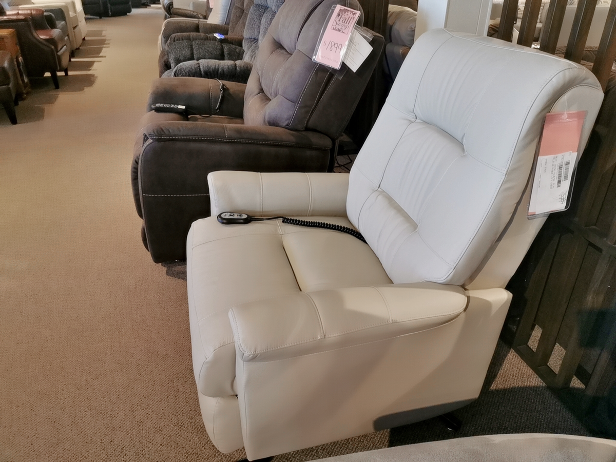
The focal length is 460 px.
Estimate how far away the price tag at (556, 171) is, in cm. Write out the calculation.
Edge pixels: (565, 112), (547, 213)
True size ≈ 21.3 cm
Size in pixels = sqrt((565 - 547)^2 + (213 - 112)^2) = 103 px
Distance = focal length * true size / size in pixels = 460 * 21.3 / 103 = 95.1 cm
